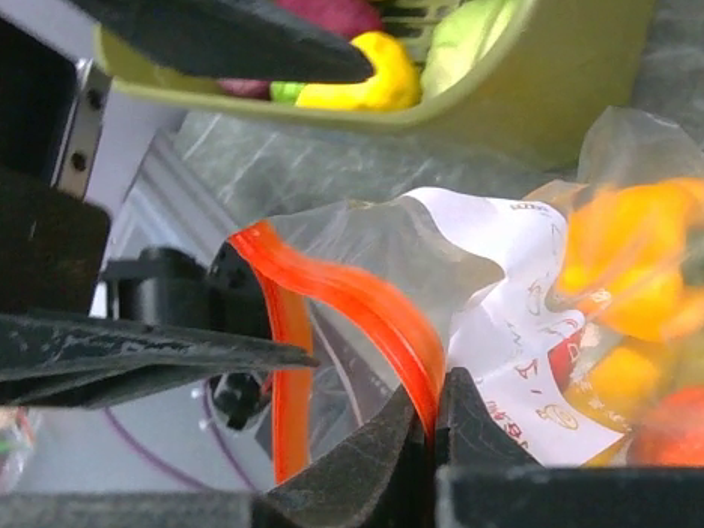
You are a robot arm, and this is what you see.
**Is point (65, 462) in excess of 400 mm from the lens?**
Yes

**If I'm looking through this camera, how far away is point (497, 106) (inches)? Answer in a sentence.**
The estimated depth of point (497, 106) from the camera is 11.7 in.

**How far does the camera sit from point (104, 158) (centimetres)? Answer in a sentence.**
Looking through the camera, point (104, 158) is about 77.0 cm away.

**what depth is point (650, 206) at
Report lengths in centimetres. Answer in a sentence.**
The distance from the camera to point (650, 206) is 27.2 cm.

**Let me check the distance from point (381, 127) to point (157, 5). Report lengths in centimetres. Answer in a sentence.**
Measured in 3D, the distance from point (381, 127) to point (157, 5) is 15.8 cm.

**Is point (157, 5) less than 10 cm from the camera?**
No

